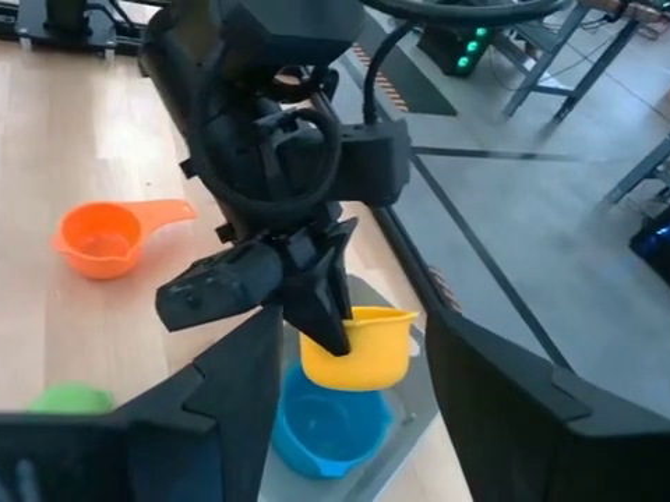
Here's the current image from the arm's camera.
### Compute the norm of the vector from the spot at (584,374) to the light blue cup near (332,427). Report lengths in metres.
Around 1.83 m, point to point.

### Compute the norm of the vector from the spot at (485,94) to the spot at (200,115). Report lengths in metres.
Around 3.64 m, point to point.

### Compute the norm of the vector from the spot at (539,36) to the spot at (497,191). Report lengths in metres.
Around 1.30 m, point to point.

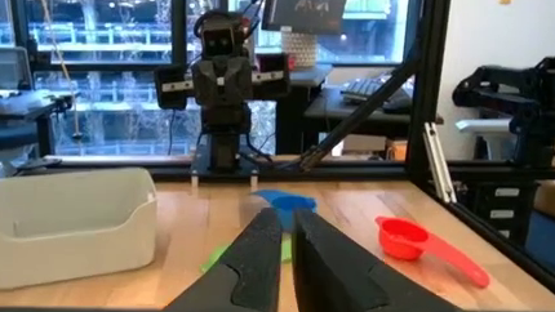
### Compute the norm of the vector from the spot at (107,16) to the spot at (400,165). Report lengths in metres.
Around 3.04 m, point to point.

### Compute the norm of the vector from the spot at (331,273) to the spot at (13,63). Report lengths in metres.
Around 3.52 m, point to point.

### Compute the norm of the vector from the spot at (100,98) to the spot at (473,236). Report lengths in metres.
Around 3.22 m, point to point.

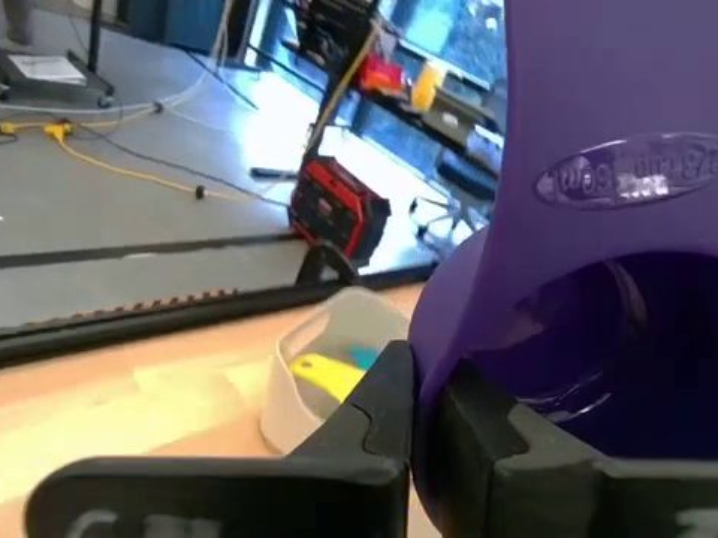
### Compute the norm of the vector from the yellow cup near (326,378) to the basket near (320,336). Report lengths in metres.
Around 0.06 m, point to point.

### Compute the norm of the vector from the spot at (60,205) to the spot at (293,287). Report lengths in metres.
Around 1.94 m, point to point.

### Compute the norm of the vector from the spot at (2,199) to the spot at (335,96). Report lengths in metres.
Around 1.56 m, point to point.

